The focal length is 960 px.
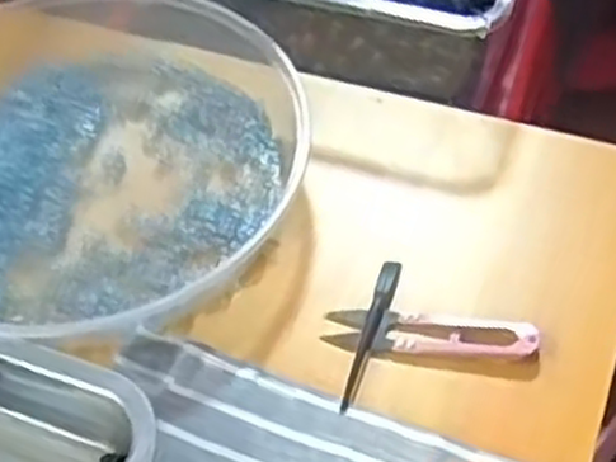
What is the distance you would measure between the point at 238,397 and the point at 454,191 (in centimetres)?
16.4

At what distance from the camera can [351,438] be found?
43.1 cm

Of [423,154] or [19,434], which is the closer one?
[19,434]

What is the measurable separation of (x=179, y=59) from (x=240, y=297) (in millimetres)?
175

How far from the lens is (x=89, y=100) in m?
0.57

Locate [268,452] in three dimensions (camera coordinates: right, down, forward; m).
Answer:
(-0.018, 0.101, 0.434)

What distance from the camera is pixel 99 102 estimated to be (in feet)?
1.86

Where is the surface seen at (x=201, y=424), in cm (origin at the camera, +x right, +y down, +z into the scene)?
(-4.9, 8.9, 44.3)

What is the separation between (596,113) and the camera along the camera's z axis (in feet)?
3.99

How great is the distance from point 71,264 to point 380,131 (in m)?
0.18

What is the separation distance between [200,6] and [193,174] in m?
0.10

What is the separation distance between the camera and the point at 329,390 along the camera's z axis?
1.488 ft

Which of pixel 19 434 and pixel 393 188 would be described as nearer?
pixel 19 434

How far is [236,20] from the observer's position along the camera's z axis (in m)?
0.55

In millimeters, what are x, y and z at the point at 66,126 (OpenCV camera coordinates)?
(-130, -56, 554)

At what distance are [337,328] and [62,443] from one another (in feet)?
0.45

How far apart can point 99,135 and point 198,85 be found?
0.06 m

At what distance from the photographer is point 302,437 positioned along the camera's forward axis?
43.5 cm

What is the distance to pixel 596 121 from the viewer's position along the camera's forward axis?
4.019 feet

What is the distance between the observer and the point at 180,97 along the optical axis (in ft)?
1.86
